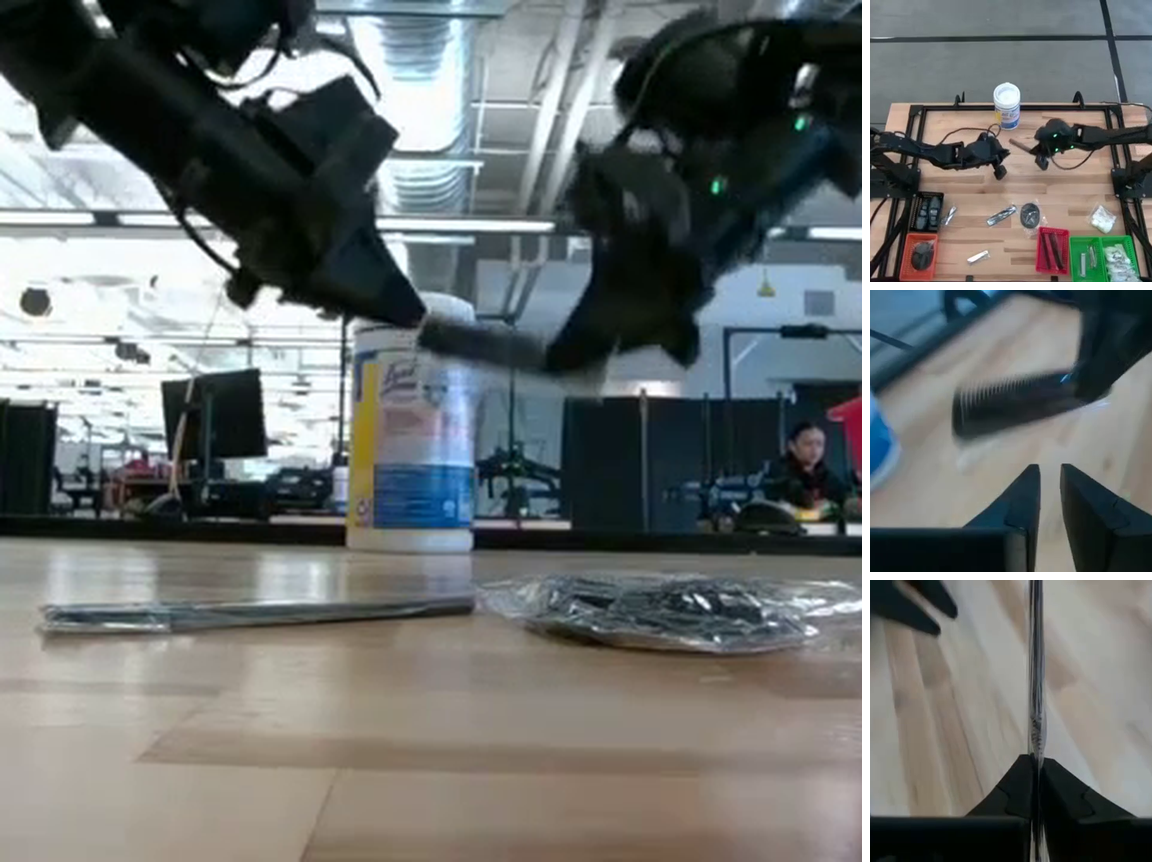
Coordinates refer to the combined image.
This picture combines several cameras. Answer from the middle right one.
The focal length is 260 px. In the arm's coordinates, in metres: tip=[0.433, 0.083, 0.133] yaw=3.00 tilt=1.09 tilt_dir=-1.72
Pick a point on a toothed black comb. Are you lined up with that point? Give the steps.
Toothed black comb: pixel (1012, 403)
Going straight down, the gripper lands at: (1039, 569)
Gap right in the image ≈ -0.020 m
Gap up in the image ≈ 0.058 m
Image right, in the arm's axes = (cos(yaw), sin(yaw)) = (cos(3.00), sin(3.00)) = (-0.990, 0.141)
Image up, in the arm's axes = (-sin(yaw), cos(yaw)) = (-0.141, -0.990)
Move = gap right × image right + gap up × image up = -0.020 × (-0.990, 0.141) + 0.058 × (-0.141, -0.990) = (0.012, -0.060) m
New position = tip + move = (0.433, 0.083) + (0.012, -0.060) = (0.445, 0.023) m
Distance to move = √(0.012² + (-0.060)²) = 0.061 m
Lined up (within 0.02 m)? 0.061 ≥ 0.02, so no
